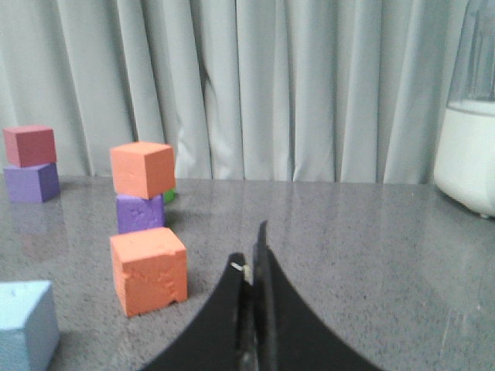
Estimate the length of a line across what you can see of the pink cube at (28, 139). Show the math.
True size ≈ 6.7 cm
Edges: (27, 126), (32, 165)
Apparent size = √((32 − 27)² + (165 − 126)²) = 39 px
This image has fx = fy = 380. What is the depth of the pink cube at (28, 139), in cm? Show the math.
Depth = focal length × true size / apparent size = 380 × 6.7 / 39 = 65.3 cm
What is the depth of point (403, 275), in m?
0.45
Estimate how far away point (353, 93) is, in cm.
74.4
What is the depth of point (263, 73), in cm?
74.6
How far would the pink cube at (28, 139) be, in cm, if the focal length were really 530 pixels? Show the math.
Depth = focal length × true size / apparent size = 530 × 6.7 / 39 = 91.1 cm
